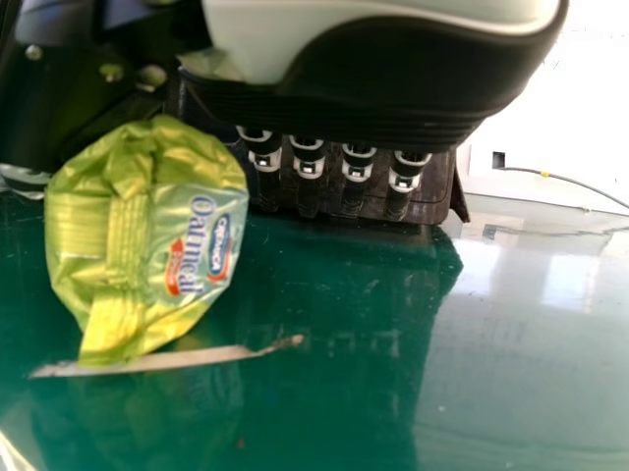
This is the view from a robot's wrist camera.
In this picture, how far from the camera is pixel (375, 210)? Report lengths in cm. 20.2 centimetres.
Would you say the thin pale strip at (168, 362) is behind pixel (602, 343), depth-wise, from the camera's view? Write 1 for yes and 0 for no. 0
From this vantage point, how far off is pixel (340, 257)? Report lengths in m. 0.169 metres.
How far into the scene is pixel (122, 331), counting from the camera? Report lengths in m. 0.069 metres.
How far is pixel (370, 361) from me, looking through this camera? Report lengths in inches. 3.3 inches.
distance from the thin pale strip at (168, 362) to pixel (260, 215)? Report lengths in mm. 177 millimetres.
